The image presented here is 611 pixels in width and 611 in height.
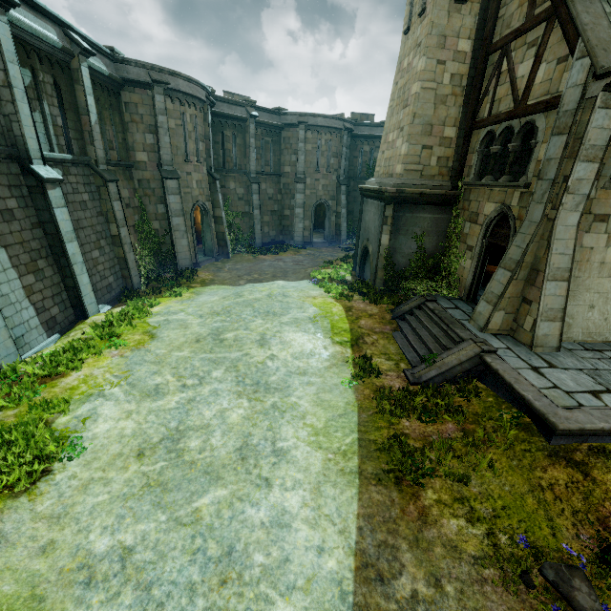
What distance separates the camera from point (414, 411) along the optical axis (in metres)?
7.78

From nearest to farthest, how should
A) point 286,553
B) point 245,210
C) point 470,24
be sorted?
point 286,553
point 470,24
point 245,210

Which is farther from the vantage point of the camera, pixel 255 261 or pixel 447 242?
pixel 255 261

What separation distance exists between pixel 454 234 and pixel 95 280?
49.4 feet

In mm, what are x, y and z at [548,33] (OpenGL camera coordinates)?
(6810, 7613, -8562)

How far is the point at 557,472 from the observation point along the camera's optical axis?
5934 mm

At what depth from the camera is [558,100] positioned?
8141 millimetres

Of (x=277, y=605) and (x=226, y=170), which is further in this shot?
(x=226, y=170)

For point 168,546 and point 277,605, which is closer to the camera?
point 277,605

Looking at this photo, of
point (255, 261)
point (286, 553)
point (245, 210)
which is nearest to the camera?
point (286, 553)

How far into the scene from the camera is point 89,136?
1230 cm

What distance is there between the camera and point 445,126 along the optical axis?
484 inches

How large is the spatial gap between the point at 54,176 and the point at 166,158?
767cm

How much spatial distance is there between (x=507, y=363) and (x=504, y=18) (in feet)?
38.3

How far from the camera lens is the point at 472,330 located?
31.9 feet

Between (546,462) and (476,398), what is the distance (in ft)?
6.47

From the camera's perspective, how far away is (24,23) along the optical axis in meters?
9.19

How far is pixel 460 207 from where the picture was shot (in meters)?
12.8

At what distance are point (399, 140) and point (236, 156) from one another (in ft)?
45.4

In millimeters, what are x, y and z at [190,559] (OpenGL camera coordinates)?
(-1737, -3842, -4613)

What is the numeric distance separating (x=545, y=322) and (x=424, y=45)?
35.7ft

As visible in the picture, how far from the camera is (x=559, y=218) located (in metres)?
8.01

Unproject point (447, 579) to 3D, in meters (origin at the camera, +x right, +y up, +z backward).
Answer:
(2.14, -4.15, -4.62)
